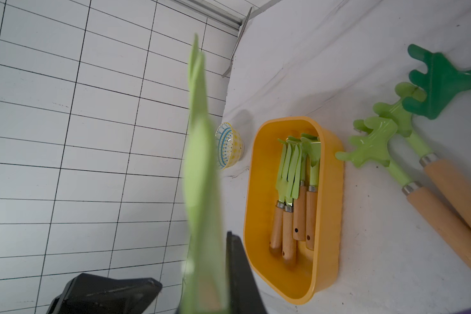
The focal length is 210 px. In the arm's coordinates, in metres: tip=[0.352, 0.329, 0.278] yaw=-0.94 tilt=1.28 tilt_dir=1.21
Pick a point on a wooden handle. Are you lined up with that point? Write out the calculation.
Wooden handle: at (447, 230)
Going straight down, the gripper lands at: (453, 247)
Error right in the image: about 0.000 m
Error up in the image: about 0.012 m
Image right, in the arm's axes = (cos(yaw), sin(yaw)) = (cos(-0.94), sin(-0.94)) = (0.590, -0.808)
Image up, in the arm's axes = (-sin(yaw), cos(yaw)) = (0.808, 0.590)
Move = error right * image right + error up * image up = 0.000 * (0.590, -0.808) + 0.012 * (0.808, 0.590) = (0.010, 0.007) m
New position = tip + move = (0.352, 0.329) + (0.010, 0.007) = (0.362, 0.336) m
Distance to move = sqrt(0.010^2 + 0.007^2) = 0.012 m
Lined up (within 0.02 m)? 0.012 < 0.02, so yes
